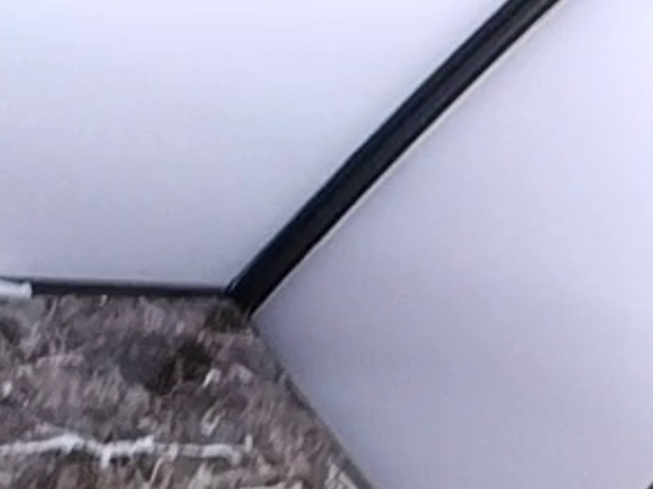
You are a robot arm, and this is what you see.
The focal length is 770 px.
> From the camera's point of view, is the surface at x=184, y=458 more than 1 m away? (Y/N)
N
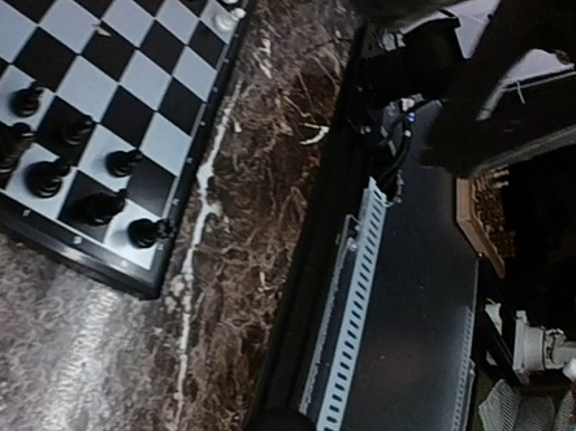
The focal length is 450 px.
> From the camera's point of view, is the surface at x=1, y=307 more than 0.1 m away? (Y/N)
Y
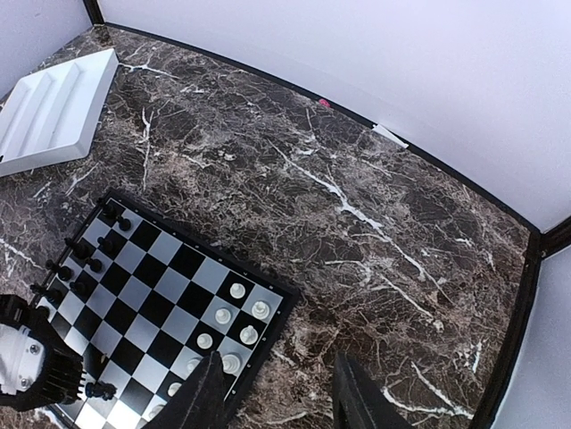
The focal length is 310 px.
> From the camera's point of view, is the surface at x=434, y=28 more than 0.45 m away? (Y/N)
N
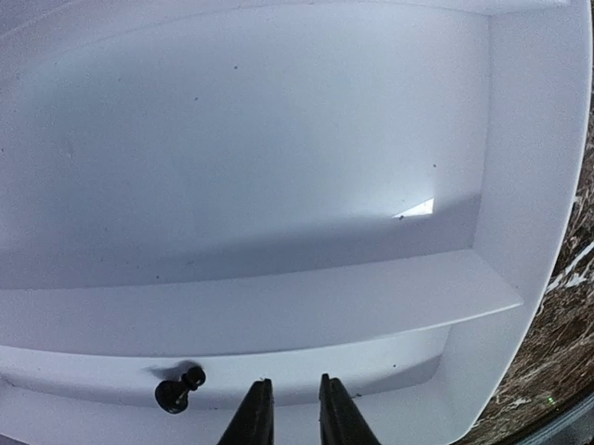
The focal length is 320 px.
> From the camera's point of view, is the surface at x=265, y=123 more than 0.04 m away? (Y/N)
Y
